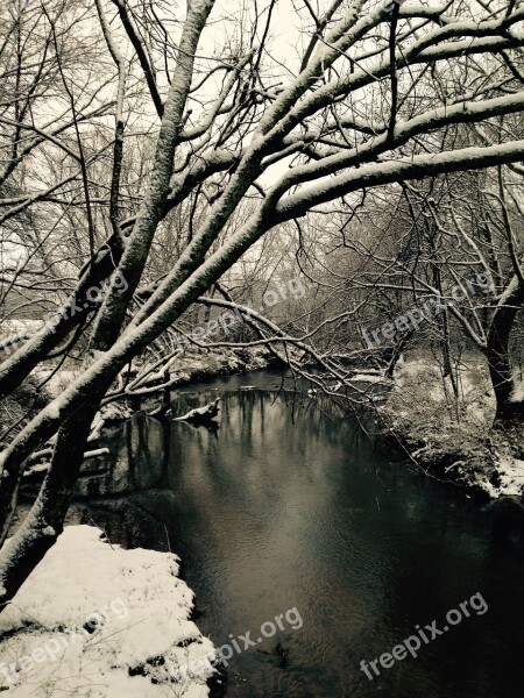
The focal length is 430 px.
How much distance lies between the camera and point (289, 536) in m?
9.21

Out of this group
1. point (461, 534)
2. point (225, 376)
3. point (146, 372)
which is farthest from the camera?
point (225, 376)

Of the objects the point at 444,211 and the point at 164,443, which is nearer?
the point at 444,211

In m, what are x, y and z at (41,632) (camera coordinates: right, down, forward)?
(-2.85, 3.66, 5.62)

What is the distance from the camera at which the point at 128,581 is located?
707 centimetres

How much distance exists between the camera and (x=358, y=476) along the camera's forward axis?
11.8 meters

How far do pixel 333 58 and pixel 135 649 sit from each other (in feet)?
21.8

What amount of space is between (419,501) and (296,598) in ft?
14.6

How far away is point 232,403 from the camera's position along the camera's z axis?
62.9 feet

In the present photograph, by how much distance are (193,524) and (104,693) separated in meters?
4.96

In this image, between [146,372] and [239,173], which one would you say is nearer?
[239,173]

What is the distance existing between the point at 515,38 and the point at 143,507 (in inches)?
421

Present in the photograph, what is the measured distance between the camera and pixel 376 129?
294cm

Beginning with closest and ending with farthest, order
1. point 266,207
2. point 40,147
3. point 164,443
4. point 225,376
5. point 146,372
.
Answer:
point 266,207 → point 146,372 → point 40,147 → point 164,443 → point 225,376

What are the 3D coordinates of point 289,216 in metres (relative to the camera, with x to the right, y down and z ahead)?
(0.16, -0.77, 2.53)

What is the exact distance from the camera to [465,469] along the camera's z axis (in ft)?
35.6

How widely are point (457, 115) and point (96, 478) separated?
12215 millimetres

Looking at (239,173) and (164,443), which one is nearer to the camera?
(239,173)

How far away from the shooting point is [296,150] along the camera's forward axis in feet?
10.0

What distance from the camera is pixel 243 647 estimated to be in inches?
245

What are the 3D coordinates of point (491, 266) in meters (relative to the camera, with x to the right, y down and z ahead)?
(6.24, -2.23, 11.79)

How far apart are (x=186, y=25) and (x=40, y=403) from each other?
16948 millimetres

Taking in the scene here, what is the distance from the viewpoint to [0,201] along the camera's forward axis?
413 cm
